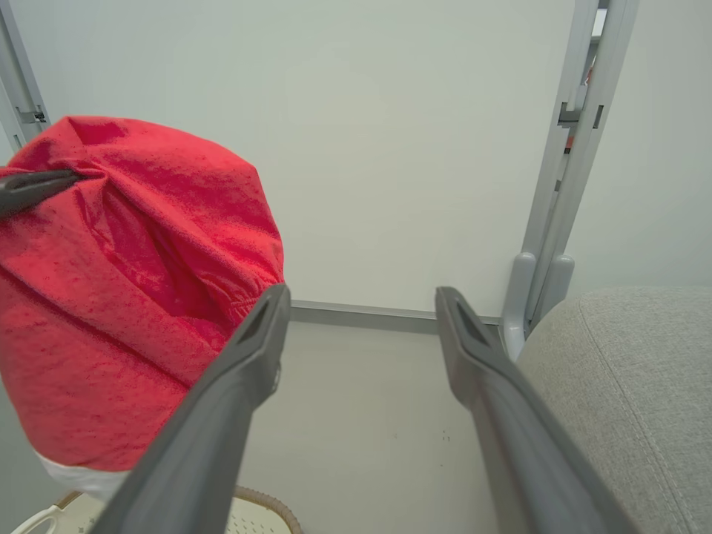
The distance from the camera to the surface at (377, 136) is 596mm.
Of the surface at (649, 387) and the surface at (65, 259), the one in front from the camera's view is the surface at (65, 259).
In this image, the depth of the surface at (35, 231) is roughly 145mm.
Relative to the camera, the surface at (352, 164) sits at a depth of 625mm.
Comparing the surface at (621, 87) with the surface at (65, 337), the nearer to the camera is the surface at (65, 337).
The distance from the surface at (65, 259) to the surface at (621, 87) is 665mm.
